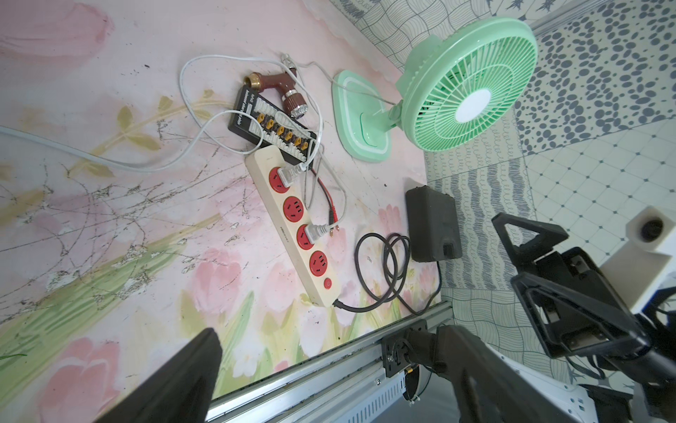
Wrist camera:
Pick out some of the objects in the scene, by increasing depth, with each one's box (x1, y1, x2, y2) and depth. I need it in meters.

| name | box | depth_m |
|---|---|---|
| white cable | [0, 110, 264, 173] | 0.257 |
| black terminal board | [228, 85, 317, 165] | 0.328 |
| white power plug | [278, 163, 306, 188] | 0.340 |
| beige power strip | [245, 145, 341, 307] | 0.347 |
| white power plug | [305, 224, 330, 244] | 0.358 |
| green desk fan | [332, 18, 537, 162] | 0.366 |
| brass pipe valve | [244, 68, 308, 119] | 0.389 |
| black box | [405, 186, 462, 262] | 0.631 |

